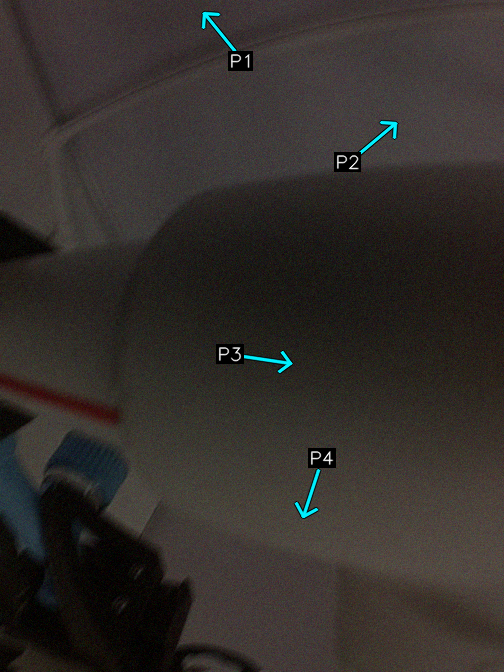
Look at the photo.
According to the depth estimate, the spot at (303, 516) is 4.4 centimeters from the camera.
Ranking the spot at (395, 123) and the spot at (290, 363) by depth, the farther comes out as the spot at (395, 123).
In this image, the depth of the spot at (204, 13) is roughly 40.5 centimeters.
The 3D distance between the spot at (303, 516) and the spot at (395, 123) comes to 52.6 centimeters.
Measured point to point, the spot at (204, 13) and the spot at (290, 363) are 58.2 centimeters apart.
